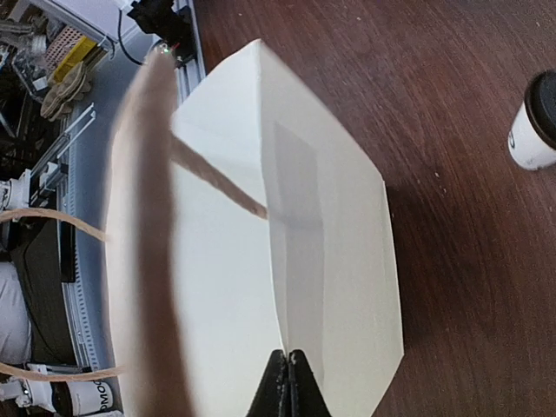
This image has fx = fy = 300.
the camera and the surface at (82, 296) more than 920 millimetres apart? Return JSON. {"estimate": false}
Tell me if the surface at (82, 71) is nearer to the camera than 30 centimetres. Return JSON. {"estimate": false}
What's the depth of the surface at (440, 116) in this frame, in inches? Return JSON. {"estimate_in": 13.1}
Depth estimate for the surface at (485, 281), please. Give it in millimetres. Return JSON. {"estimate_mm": 283}
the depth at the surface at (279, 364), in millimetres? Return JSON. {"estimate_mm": 80}
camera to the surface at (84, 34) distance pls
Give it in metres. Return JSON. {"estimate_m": 0.608}
